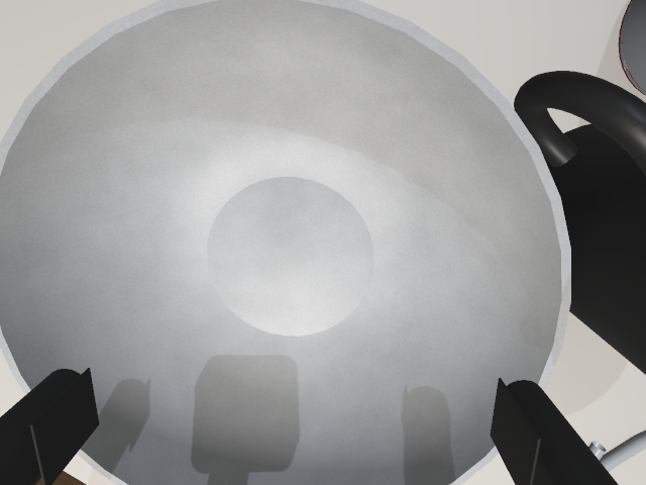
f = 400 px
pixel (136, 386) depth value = 178 millimetres
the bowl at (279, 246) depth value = 185 millimetres
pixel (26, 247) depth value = 144 millimetres
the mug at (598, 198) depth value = 121 millimetres
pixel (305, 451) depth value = 184 millimetres
